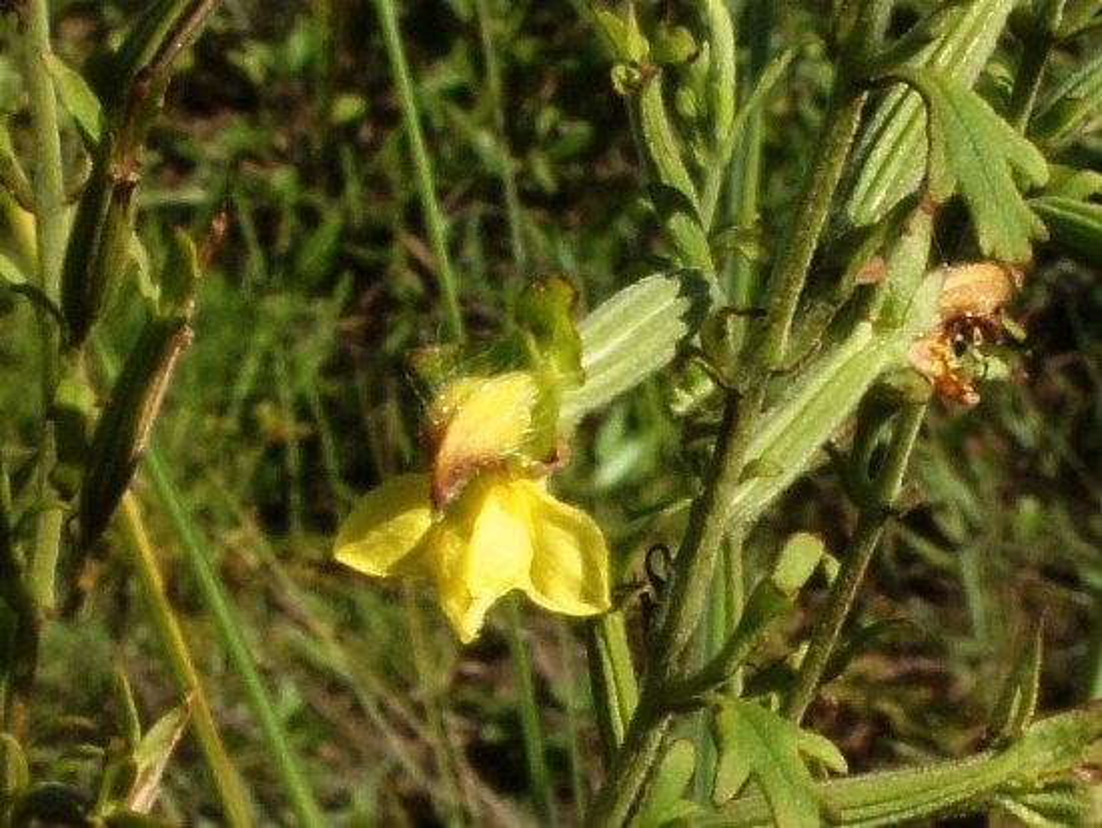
what is distance of the yellow flower located at (481, 546) to the camera
Measure in inches. A rough figure will do. around 6 inches
what is distance of the yellow petal located at (481, 552) to the camera
Measure in inches. A rough figure will do. around 6 inches
what is distance of the upright stem located at (734, 442) to the camera
Measure in inches. A rough figure will do. around 6 inches
what is distance of the green leaf located at (980, 165) to the camera
Measure in inches. A rough figure will do. around 6 inches
what is distance of the hairy stem located at (856, 562) to the camera
Measure in inches. A rough figure will do. around 7 inches
